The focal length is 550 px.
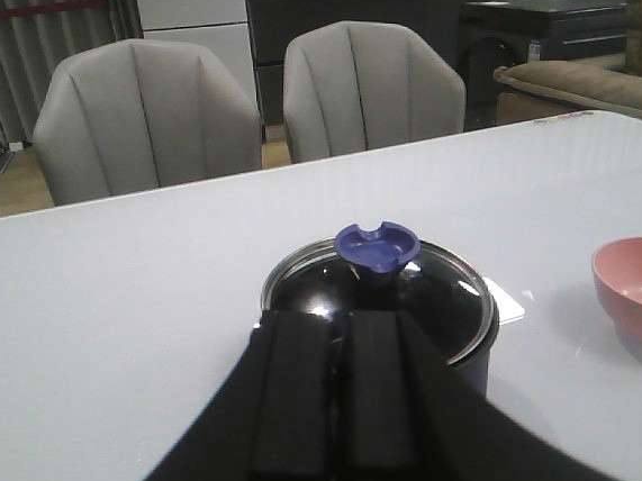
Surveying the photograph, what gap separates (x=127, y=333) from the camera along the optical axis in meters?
0.543

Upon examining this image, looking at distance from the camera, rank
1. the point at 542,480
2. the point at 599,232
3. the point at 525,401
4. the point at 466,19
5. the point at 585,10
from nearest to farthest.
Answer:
the point at 542,480 < the point at 525,401 < the point at 599,232 < the point at 585,10 < the point at 466,19

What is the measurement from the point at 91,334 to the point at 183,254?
0.155 metres

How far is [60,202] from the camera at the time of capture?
112.9 cm

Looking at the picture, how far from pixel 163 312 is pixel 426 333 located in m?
0.305

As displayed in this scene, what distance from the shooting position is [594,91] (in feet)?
4.821

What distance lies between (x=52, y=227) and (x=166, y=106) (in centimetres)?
55.5

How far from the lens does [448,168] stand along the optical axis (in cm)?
85.9

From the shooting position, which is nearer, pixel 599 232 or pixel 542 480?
pixel 542 480

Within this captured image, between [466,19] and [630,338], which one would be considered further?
[466,19]

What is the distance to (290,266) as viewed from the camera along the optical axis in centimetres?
44.8

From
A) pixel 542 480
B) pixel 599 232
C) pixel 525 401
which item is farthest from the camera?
pixel 599 232

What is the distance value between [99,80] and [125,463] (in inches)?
38.30

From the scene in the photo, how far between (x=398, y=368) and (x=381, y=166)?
0.800 metres

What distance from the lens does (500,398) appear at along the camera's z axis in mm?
432

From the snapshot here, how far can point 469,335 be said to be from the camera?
37.0 cm

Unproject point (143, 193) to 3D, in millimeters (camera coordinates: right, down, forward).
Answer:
(-269, -71, 844)

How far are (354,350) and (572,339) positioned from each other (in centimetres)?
44.0

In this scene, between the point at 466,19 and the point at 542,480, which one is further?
the point at 466,19

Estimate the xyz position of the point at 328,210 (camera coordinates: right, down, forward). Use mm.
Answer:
(11, -41, 754)

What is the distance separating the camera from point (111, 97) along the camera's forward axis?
1.192 metres

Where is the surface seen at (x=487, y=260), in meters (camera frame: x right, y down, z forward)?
(0.185, 0.022, 0.611)

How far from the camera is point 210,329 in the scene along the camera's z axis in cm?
53.9
